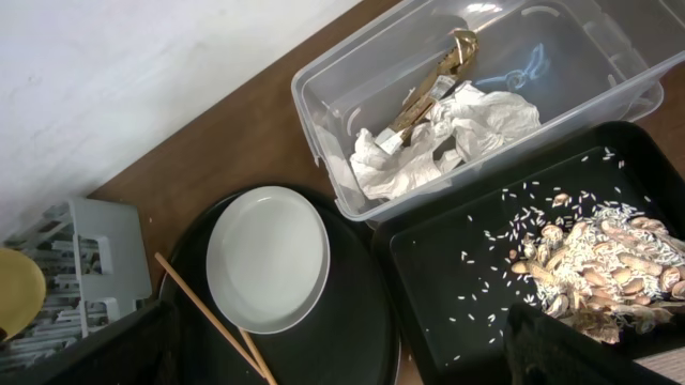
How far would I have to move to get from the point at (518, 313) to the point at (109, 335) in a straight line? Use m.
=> 0.094
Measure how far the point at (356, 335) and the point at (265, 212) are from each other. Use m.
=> 0.199
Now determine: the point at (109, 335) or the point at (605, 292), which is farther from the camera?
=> point at (605, 292)
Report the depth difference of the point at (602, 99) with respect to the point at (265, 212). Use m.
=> -0.211
